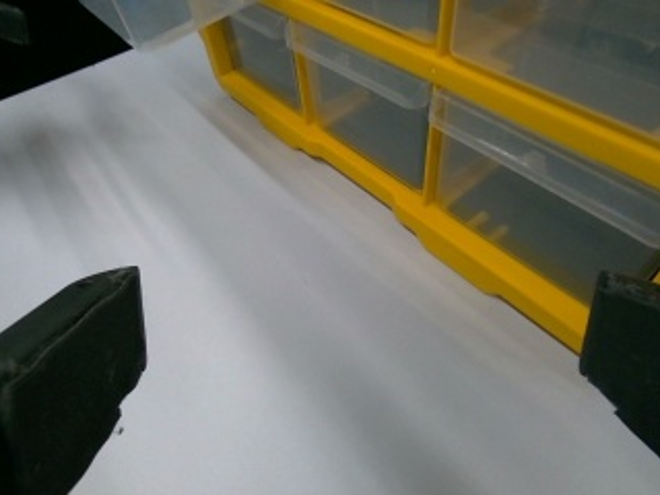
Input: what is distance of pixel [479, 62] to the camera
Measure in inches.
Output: Looks like 7.6 in.
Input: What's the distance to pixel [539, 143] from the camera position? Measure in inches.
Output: Its depth is about 7.4 in.
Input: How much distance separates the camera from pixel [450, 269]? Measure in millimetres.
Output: Maybe 278 mm.
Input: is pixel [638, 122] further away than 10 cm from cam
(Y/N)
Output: Y
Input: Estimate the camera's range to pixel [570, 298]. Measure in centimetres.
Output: It's about 23.0 cm away.
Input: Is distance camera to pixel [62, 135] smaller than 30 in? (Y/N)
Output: Y
